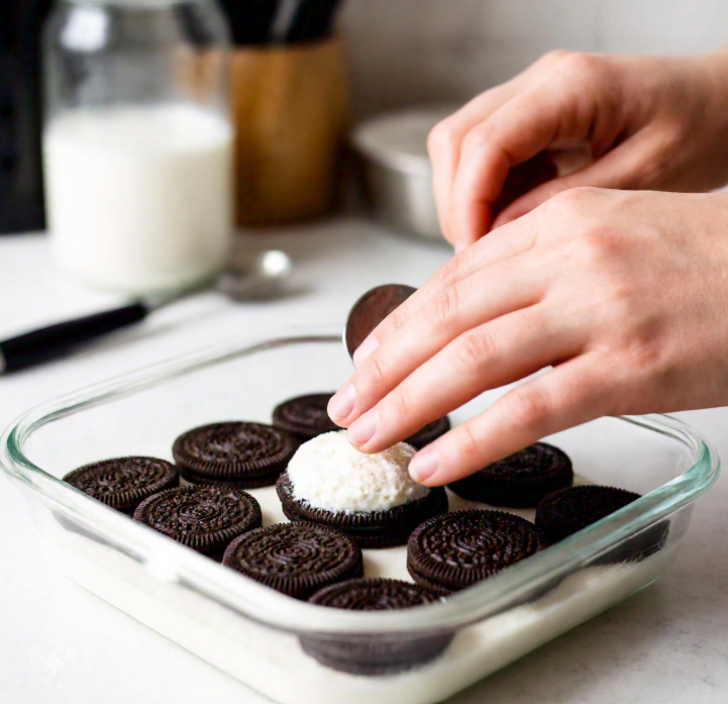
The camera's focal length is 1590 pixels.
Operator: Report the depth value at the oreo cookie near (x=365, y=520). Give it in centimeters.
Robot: 43.5 centimeters
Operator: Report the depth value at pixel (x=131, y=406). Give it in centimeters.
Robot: 49.9 centimeters
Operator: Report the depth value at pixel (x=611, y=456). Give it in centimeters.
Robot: 48.5 centimeters
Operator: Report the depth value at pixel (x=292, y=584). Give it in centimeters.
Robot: 40.0 centimeters
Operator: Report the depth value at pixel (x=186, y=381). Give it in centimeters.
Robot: 51.4 centimeters
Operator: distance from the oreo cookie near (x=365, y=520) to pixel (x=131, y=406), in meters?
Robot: 0.102 meters
